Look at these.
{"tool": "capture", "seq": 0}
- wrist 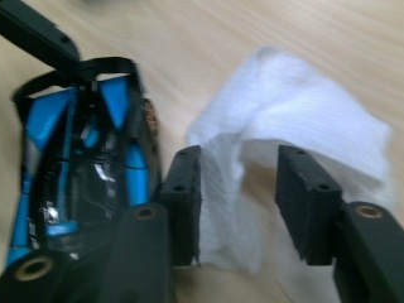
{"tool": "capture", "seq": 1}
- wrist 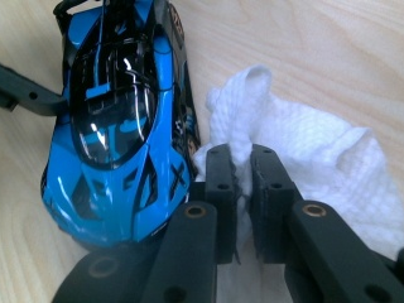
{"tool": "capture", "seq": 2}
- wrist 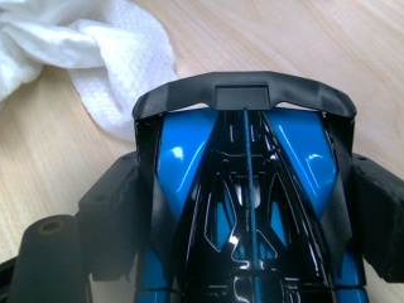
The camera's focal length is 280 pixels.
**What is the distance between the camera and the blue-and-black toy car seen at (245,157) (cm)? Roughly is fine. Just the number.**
7

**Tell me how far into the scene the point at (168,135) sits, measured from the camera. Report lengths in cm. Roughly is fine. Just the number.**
8

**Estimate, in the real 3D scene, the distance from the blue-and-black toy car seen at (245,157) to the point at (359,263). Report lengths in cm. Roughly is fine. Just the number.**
4

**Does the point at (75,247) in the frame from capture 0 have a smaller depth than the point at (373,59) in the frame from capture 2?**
Yep

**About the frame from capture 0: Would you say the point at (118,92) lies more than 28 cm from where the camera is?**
Nope

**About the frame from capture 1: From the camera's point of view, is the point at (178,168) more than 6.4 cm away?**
Yep

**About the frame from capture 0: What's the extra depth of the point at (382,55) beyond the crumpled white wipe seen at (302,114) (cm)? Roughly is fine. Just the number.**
5

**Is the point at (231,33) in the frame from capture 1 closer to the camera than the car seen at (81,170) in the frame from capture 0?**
Nope

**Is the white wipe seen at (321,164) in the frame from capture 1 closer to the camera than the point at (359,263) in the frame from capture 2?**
Nope

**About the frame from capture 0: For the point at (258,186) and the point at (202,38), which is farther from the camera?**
point at (202,38)

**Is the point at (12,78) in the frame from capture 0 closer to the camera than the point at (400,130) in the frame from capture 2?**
Nope

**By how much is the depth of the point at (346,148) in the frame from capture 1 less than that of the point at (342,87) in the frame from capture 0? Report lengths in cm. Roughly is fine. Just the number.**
6

